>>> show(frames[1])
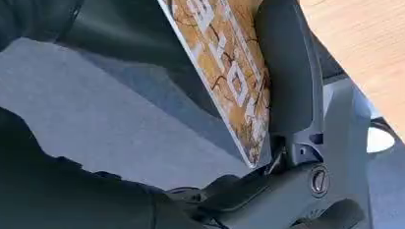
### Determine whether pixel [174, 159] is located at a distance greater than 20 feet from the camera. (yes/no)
no

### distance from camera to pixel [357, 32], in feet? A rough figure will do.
about 1 foot

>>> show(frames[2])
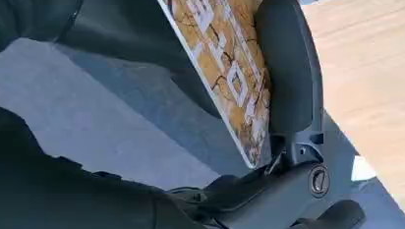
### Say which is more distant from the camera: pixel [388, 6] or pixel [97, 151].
pixel [97, 151]

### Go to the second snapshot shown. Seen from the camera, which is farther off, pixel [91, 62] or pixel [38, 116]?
pixel [38, 116]

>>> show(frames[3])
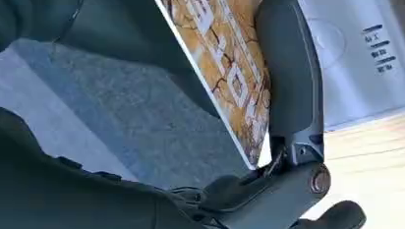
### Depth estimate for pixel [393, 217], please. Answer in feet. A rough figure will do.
about 1 foot

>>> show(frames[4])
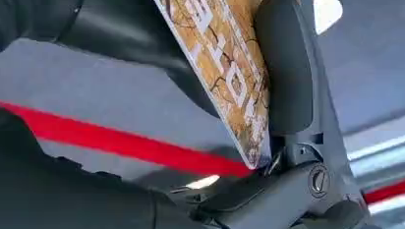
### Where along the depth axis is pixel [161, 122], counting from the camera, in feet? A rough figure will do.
about 9 feet

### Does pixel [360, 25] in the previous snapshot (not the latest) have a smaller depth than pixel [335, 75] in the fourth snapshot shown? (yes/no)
yes

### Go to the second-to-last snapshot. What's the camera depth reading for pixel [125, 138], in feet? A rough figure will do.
about 5 feet

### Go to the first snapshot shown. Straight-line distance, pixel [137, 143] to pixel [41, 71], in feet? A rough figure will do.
about 2 feet

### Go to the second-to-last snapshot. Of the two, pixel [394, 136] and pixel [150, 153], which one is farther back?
pixel [150, 153]

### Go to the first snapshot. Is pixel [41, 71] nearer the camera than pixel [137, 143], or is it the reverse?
pixel [41, 71]

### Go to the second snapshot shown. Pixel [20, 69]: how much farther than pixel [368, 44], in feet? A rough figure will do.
about 5 feet

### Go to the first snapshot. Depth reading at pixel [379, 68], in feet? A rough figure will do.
about 1 foot

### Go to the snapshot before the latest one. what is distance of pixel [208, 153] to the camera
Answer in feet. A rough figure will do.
about 5 feet

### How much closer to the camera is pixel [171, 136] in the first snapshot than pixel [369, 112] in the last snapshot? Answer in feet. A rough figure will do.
3 feet

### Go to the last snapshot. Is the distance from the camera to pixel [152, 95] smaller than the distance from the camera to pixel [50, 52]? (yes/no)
no

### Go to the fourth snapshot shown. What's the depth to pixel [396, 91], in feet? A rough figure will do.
about 9 feet

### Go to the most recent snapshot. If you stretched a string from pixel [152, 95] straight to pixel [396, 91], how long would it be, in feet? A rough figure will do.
about 5 feet

